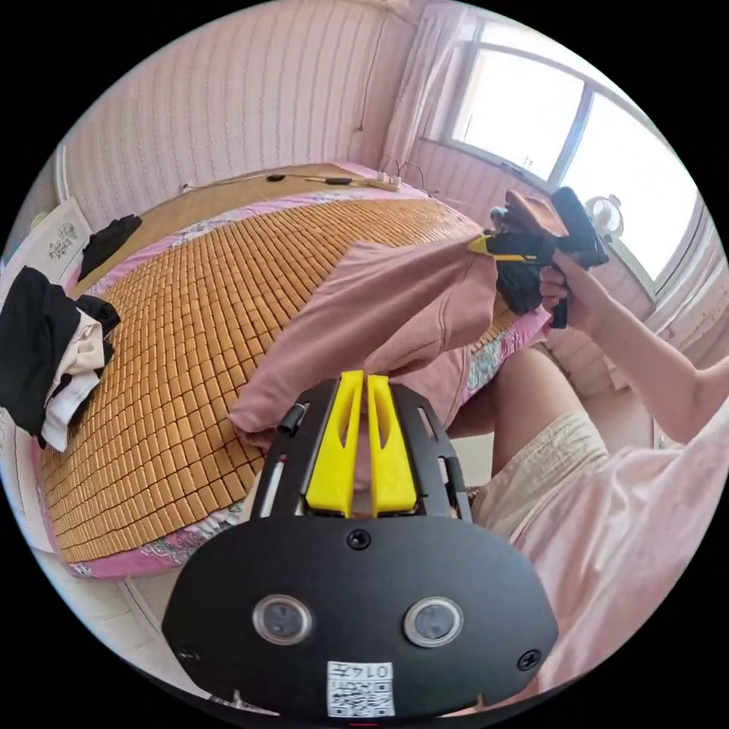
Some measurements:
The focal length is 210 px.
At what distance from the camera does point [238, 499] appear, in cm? Close to 23 cm.
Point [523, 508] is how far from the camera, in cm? I'd say 21 cm.
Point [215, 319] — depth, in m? Point [215, 319] sits about 0.36 m away.
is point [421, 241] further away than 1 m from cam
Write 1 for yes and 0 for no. 0
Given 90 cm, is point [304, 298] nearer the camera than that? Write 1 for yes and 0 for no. 1
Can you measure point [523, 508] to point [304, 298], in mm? Approximately 529 mm.
